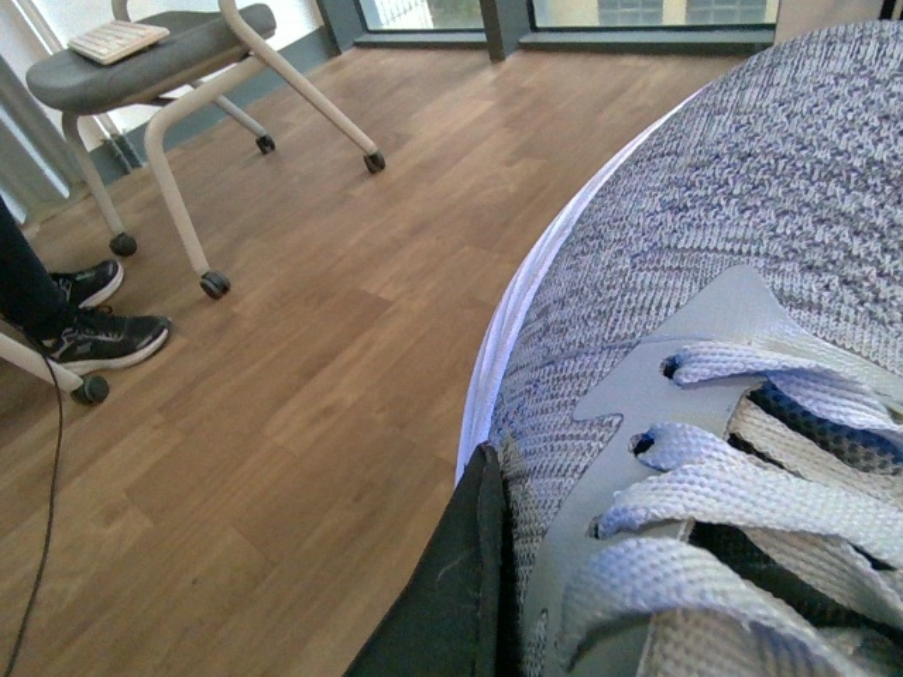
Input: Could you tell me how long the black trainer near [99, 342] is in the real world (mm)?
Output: That's around 237 millimeters.
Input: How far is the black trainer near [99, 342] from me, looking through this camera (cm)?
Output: About 109.6 centimeters from the camera.
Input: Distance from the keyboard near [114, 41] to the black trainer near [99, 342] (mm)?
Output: Roughly 550 millimeters in a straight line.
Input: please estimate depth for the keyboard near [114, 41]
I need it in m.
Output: Estimated at 0.985 meters.
